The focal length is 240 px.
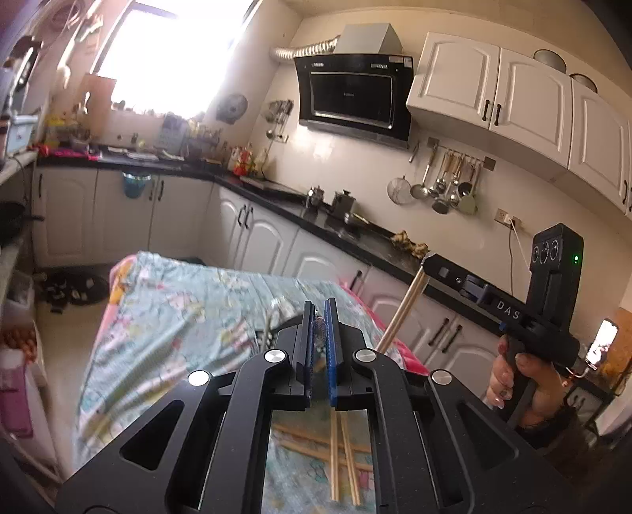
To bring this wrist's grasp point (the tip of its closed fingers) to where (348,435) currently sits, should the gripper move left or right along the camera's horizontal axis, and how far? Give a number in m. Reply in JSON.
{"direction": "right", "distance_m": 0.057}

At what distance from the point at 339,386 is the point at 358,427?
0.415 m

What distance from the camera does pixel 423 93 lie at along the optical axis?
3.157 feet

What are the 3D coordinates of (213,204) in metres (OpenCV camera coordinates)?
(-0.699, -0.327, 1.546)

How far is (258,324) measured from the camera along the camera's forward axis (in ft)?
1.837

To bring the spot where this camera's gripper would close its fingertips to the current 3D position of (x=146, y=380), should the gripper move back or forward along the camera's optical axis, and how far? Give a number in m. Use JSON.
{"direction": "forward", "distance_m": 0.158}

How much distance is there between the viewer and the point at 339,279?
102.6 centimetres

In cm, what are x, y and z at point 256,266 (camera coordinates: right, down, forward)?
(-32.5, 7.9, 132.6)

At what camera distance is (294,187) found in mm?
1837

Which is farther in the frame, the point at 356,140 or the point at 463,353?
the point at 356,140

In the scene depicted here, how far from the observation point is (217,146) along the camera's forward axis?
183.8 centimetres

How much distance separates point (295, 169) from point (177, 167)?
2.931ft

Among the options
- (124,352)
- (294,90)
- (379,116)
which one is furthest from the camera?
(294,90)

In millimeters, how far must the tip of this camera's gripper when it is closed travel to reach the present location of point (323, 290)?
739

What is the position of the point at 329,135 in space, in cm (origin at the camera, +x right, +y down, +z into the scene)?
(10.3, -85.8, 165.2)

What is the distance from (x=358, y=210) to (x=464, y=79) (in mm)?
1059

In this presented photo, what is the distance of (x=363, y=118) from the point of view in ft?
4.460

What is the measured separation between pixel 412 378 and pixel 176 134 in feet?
6.987

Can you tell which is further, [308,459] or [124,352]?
[124,352]

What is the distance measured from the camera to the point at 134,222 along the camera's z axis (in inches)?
46.29

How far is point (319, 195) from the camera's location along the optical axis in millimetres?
1457

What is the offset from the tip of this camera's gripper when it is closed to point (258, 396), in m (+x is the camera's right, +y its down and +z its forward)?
(-0.016, 0.006, -0.071)

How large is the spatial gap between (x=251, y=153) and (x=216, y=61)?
3.173 ft

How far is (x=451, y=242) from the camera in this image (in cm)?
122.9

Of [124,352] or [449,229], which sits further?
[449,229]

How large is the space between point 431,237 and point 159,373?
4.542 ft

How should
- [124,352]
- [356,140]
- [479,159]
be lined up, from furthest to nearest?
[356,140] → [479,159] → [124,352]
